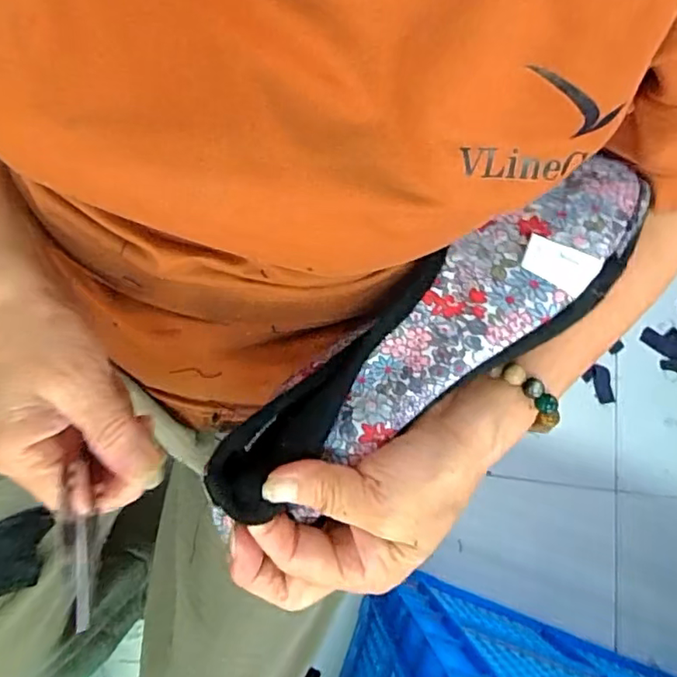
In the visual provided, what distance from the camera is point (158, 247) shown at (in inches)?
9.25

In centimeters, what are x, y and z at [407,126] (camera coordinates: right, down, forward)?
(2.2, -6.9, 17.5)

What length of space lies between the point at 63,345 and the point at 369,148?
0.152 metres

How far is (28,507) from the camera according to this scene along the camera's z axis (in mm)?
368

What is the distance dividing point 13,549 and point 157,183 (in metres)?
0.288

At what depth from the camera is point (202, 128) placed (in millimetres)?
189

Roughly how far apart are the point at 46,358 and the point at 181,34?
0.142m

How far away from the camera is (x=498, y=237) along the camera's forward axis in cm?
26.3

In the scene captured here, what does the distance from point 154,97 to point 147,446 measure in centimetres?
14.6

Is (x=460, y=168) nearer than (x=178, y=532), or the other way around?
(x=460, y=168)

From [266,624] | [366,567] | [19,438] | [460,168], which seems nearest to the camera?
[460,168]

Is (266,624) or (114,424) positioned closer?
(114,424)

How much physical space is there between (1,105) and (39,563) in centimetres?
30.3

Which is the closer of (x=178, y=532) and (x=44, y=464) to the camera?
(x=44, y=464)

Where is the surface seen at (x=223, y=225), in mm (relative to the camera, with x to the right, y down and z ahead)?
(-45, -45, 209)

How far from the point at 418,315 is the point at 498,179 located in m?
0.090

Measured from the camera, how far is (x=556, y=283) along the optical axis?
252mm

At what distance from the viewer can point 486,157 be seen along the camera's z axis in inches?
7.17

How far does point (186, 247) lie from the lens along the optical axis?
9.33 inches

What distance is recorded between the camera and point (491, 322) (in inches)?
10.04

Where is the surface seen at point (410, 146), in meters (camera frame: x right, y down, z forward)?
(0.023, -0.064, 0.179)

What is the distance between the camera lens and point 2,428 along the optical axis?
22.6cm

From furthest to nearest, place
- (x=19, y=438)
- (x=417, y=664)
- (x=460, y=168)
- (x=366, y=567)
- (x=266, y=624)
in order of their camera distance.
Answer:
(x=417, y=664)
(x=266, y=624)
(x=366, y=567)
(x=19, y=438)
(x=460, y=168)
